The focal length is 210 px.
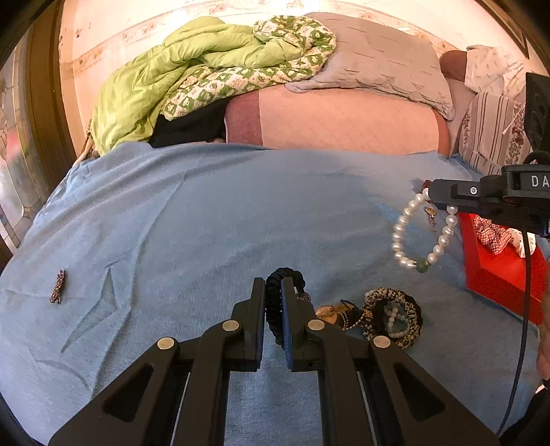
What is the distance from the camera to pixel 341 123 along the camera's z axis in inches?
20.75

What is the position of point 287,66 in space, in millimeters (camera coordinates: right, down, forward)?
(39, -458, 463)

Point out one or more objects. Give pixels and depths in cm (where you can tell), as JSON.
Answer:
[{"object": "green quilt", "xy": [179, 69], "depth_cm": 46.0}, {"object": "small dark brooch", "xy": [57, 286]}, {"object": "grey pillow", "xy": [385, 58]}, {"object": "pearl bracelet", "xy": [406, 237]}, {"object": "checked scrunchie", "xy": [492, 233]}, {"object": "red tray", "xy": [495, 268]}]

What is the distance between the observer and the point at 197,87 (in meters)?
0.473

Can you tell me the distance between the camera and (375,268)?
0.721 ft

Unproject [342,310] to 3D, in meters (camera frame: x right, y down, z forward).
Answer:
(0.062, 0.072, 0.172)

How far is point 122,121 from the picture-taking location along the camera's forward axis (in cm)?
42.9

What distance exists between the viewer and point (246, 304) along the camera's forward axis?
98 mm

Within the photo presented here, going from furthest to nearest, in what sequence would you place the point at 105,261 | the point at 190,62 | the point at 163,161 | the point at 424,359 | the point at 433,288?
the point at 190,62, the point at 163,161, the point at 105,261, the point at 433,288, the point at 424,359

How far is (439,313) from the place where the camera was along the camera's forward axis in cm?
16.1

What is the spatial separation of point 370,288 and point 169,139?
61.7 centimetres

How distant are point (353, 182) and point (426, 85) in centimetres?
58.1

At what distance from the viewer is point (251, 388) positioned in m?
0.127

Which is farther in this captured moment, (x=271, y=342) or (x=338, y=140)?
(x=338, y=140)

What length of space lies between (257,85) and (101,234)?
52.3 centimetres

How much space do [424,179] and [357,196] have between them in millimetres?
242

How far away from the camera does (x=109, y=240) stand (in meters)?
0.248

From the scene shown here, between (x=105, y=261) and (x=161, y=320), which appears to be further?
(x=105, y=261)
